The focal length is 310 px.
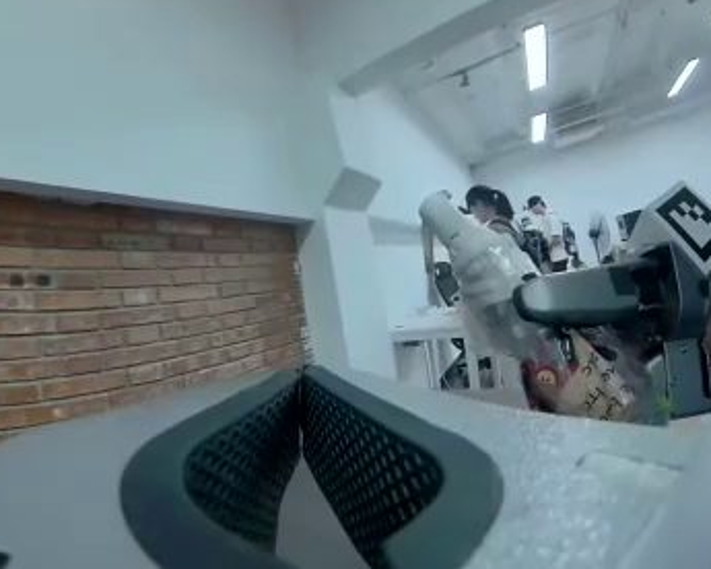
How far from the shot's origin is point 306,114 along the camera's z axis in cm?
141.6

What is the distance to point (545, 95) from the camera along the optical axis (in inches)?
158.45

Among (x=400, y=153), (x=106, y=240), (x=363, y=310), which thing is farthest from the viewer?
(x=400, y=153)

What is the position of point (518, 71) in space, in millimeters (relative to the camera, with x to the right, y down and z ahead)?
(2209, -2576, 3240)

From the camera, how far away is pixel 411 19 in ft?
3.92

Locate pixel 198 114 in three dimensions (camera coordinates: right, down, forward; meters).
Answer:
(-0.572, -0.613, 0.934)

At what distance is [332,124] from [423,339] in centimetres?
143.3

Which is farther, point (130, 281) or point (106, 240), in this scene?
point (130, 281)

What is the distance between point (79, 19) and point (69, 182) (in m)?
0.58

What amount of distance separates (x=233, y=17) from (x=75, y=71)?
952mm

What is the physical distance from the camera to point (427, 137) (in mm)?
3839

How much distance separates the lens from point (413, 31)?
1.21 metres

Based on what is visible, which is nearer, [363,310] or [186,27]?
[186,27]

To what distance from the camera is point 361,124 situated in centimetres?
160.1

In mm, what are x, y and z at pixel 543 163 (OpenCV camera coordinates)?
(3745, -2159, 5465)

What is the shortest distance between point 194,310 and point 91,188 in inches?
21.38

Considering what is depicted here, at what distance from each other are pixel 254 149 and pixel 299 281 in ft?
2.21

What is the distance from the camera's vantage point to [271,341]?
4.359ft

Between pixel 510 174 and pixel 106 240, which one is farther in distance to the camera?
pixel 510 174

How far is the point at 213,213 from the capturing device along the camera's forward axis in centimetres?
103.8

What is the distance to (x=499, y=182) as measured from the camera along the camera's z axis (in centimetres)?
589.8

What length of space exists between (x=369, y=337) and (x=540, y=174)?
5.75 metres

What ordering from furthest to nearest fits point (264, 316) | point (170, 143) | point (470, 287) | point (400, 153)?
point (400, 153) > point (264, 316) > point (170, 143) > point (470, 287)
